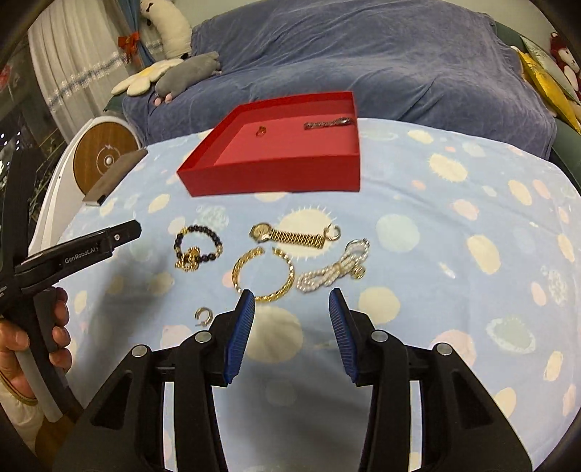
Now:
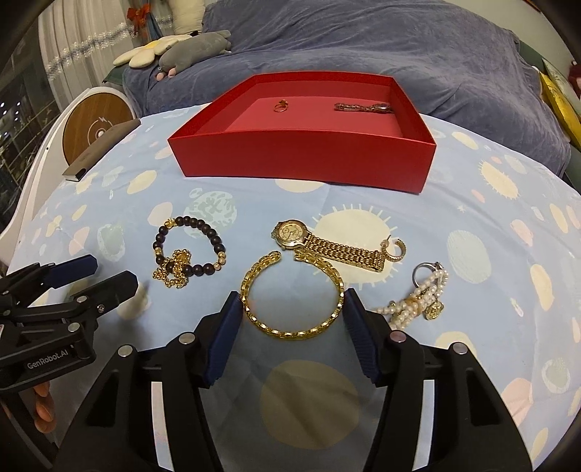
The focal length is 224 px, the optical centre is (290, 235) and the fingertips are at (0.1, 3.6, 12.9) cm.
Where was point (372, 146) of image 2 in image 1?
[319, 163]
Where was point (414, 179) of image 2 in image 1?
[351, 182]
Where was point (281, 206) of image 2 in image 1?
[257, 212]
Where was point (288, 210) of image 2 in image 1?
[262, 215]
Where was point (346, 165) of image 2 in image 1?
[299, 178]
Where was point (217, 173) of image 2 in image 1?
[214, 193]
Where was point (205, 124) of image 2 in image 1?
[203, 154]
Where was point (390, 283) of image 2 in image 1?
[327, 255]
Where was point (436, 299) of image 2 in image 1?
[356, 263]
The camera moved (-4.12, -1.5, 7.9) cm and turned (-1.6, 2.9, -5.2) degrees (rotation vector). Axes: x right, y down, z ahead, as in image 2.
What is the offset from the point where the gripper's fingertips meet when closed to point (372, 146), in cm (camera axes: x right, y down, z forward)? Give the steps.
Same point in image 1: (319, 163)
Lens distortion: too large to triangulate
Depth ≈ 14.7 cm
Right of the camera ≈ 6.0 cm
Down from the camera ≈ -6.6 cm
Offset = (right, down, depth) − fingertips = (6.0, -6.6, 14.7) − (0.1, 3.6, 12.9) = (5.9, -10.2, 1.8) cm
Between the fingers? no
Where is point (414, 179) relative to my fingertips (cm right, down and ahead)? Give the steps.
Same point in image 1: (351, 182)
Lens distortion: too large to triangulate
Depth ≈ 15.8 cm
Right of the camera ≈ 10.1 cm
Down from the camera ≈ -4.6 cm
Offset = (right, down, depth) − fingertips = (10.1, -4.6, 15.8) − (0.1, 3.6, 12.9) = (10.0, -8.2, 2.9) cm
Between the fingers? no
